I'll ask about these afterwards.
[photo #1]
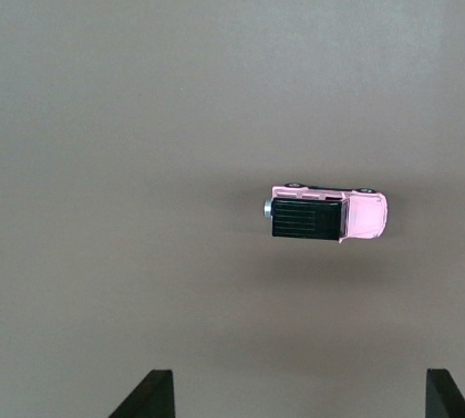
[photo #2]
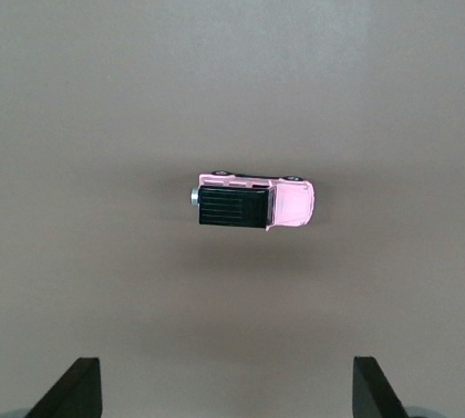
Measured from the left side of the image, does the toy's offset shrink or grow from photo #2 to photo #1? Grow.
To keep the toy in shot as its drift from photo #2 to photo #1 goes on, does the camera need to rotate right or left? Right.
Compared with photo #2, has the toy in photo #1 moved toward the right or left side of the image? Right.
